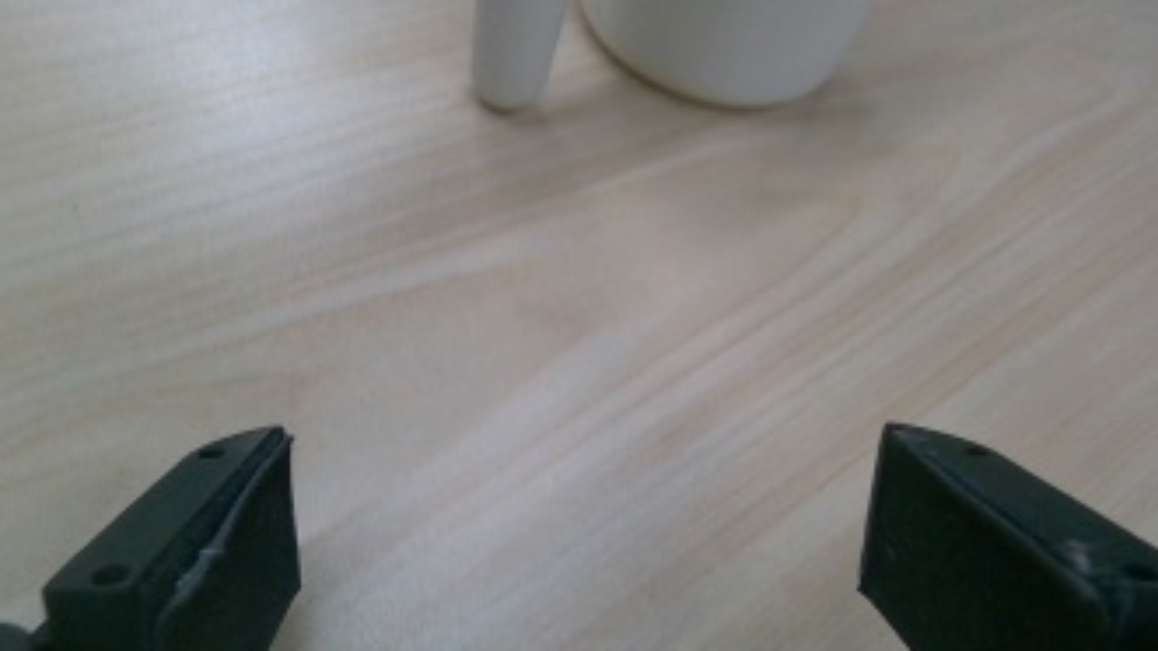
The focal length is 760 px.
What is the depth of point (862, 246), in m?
0.171
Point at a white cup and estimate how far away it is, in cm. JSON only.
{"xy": [739, 54], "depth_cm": 16.9}
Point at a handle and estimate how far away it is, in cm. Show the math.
Pixel: (516, 40)
Edge pixels: (474, 56), (551, 56)
Size in pixels = 551 - 474 = 77 px
True size ≈ 1.6 cm
Depth = focal length × true size / size in pixels = 760 × 1.6 / 77 = 15.8 cm
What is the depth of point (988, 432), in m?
0.152
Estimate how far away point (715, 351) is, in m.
0.149
